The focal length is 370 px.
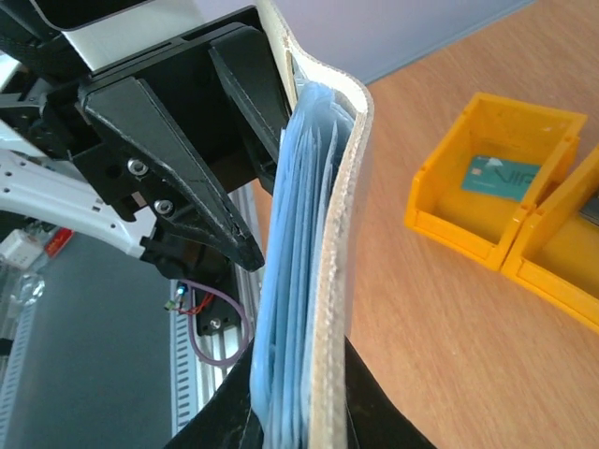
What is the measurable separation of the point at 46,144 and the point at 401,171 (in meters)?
0.43

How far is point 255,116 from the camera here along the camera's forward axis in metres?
0.12

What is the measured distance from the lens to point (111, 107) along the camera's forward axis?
0.12 meters

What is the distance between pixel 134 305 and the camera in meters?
0.62

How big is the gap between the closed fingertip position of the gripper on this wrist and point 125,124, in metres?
0.09

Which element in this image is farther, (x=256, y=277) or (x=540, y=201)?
(x=256, y=277)

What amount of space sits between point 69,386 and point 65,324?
4.94 inches

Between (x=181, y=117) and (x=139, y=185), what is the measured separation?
3.2 cm

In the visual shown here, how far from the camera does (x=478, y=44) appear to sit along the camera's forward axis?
0.58 meters

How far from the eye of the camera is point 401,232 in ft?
1.59

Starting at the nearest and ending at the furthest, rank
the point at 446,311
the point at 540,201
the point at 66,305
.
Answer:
the point at 540,201 → the point at 446,311 → the point at 66,305

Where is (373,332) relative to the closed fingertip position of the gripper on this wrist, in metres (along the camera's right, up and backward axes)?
(0.092, -0.099, -0.345)

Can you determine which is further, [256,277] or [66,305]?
[66,305]

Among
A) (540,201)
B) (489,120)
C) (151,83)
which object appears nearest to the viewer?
(151,83)

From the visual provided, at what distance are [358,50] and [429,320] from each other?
489 millimetres

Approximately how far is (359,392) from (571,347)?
0.40m

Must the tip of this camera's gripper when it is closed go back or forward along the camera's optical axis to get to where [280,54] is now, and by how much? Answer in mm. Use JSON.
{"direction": "forward", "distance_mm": 41}

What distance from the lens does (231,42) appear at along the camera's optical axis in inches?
5.39

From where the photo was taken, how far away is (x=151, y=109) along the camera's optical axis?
123 mm

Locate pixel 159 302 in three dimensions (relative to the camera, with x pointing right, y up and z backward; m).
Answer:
(-0.226, -0.133, -0.604)

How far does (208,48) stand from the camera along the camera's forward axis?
13.9 centimetres

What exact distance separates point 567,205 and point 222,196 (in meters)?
0.40

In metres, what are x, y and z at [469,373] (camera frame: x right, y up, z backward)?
(0.179, -0.158, -0.379)

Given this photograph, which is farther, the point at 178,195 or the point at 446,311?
the point at 446,311

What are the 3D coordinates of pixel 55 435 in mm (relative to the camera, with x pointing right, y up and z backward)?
(-374, -332, -565)

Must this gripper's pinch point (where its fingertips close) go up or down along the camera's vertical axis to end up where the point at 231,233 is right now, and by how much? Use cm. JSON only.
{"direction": "up", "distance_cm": 3.1}

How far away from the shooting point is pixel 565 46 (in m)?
0.51
